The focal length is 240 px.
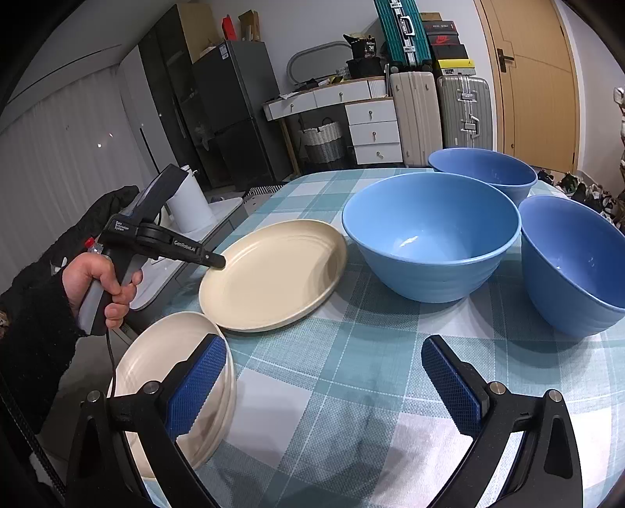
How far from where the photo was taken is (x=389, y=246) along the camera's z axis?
0.265m

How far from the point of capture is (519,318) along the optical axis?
170 millimetres

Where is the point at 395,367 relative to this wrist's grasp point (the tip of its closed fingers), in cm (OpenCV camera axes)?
(5.9, 4.3, 5.0)

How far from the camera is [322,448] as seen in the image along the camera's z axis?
14.1 cm

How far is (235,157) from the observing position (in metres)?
1.903

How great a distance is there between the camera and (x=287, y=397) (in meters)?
0.180

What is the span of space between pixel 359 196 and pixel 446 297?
13.2 centimetres

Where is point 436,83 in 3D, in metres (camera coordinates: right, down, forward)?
(0.721, -1.191, 1.039)

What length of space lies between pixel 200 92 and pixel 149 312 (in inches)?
80.68

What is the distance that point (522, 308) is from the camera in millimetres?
175

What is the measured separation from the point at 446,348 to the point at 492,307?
0.493 feet

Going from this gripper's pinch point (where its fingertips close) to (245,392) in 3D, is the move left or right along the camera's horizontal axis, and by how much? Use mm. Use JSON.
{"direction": "left", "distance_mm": 72}

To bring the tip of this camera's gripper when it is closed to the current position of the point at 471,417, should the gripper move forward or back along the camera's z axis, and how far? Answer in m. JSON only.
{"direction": "back", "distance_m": 0.070}

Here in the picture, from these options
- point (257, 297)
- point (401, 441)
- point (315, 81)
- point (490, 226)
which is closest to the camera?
point (401, 441)

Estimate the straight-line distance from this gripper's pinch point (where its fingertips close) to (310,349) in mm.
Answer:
92

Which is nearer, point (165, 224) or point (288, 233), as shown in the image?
point (288, 233)

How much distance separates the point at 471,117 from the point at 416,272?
1577 millimetres

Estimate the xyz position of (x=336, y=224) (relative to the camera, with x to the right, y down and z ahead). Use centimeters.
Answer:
(2.1, -7.1, 37.0)

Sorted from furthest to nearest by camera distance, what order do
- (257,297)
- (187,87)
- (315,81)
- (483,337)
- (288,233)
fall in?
1. (187,87)
2. (315,81)
3. (288,233)
4. (257,297)
5. (483,337)

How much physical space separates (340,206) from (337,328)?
0.837 ft

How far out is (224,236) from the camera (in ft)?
2.575

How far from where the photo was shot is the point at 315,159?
172.0 centimetres

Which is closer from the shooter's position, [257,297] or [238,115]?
[257,297]

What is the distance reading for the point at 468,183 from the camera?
21.7cm

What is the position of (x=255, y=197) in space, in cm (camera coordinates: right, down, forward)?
(-55.6, -60.2, 186.7)

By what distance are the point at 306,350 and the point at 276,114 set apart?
1.877 m

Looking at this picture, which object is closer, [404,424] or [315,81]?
[404,424]
